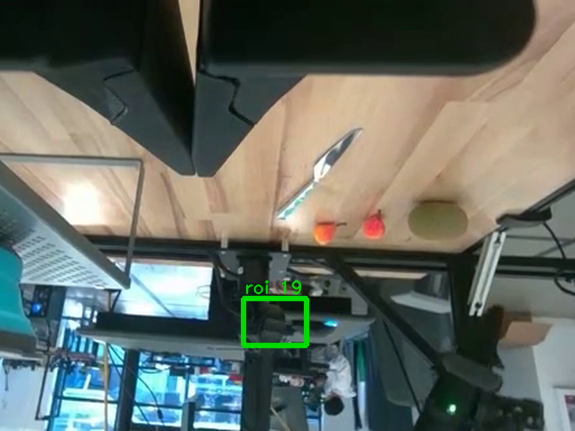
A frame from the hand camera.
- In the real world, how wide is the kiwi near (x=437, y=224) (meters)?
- In reality, the kiwi near (x=437, y=224) is 0.05 metres wide.
